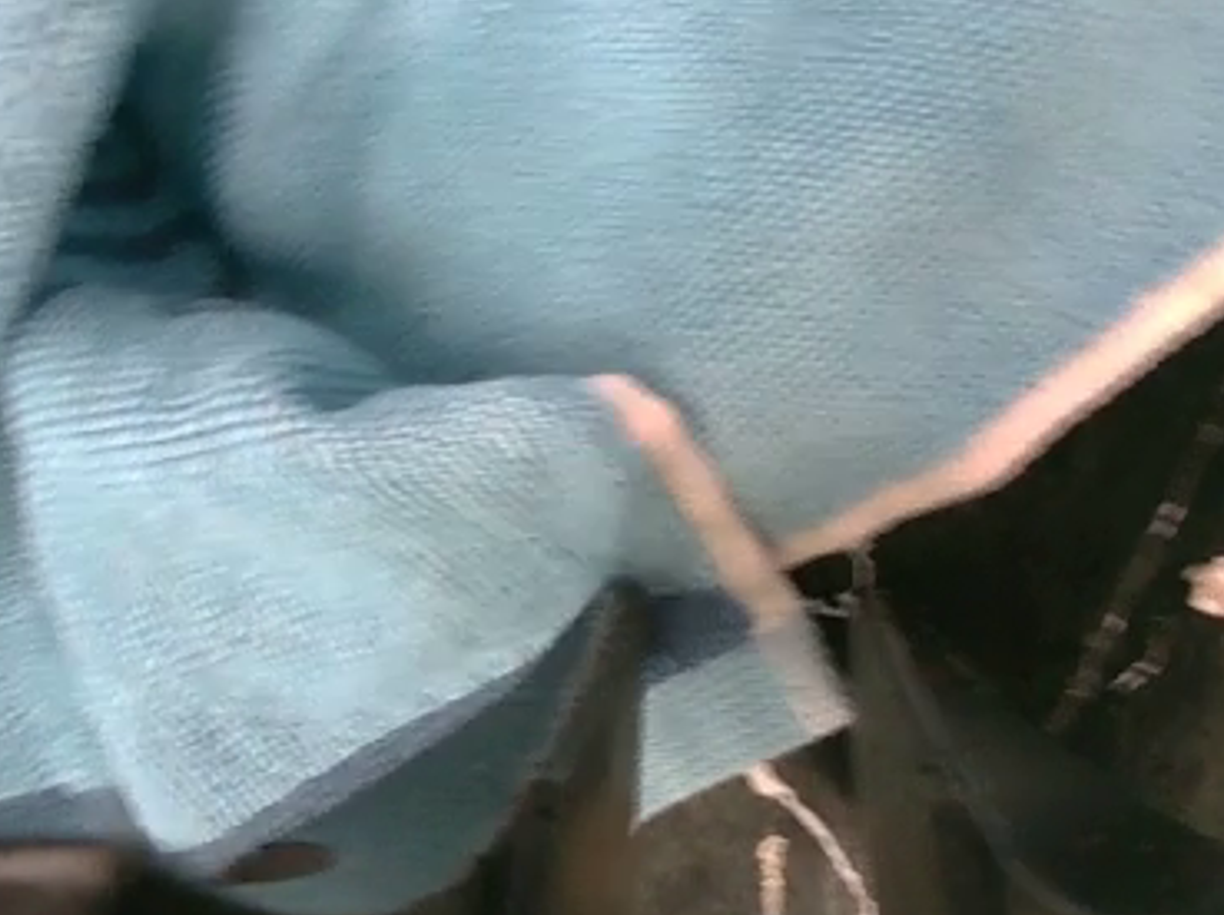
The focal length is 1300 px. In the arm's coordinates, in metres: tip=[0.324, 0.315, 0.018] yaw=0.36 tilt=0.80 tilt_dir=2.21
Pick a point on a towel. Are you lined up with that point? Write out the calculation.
Towel: at (681, 44)
Where the gripper would land if lowered vertically: (744, 624)
Gap right in the image: about -0.004 m
Gap up in the image: about 0.065 m
Image right, in the arm's axes = (cos(yaw), sin(yaw)) = (cos(0.36), sin(0.36)) = (0.936, 0.352)
Image up, in the arm's axes = (-sin(yaw), cos(yaw)) = (-0.352, 0.936)
Move = gap right * image right + gap up * image up = -0.004 * (0.936, 0.352) + 0.065 * (-0.352, 0.936) = (-0.027, 0.059) m
New position = tip + move = (0.324, 0.315) + (-0.027, 0.059) = (0.297, 0.374) m
Length of the move = sqrt((-0.027)^2 + 0.059^2) = 0.065 m
Lined up (within 0.02 m)? 0.065 >= 0.02, so no
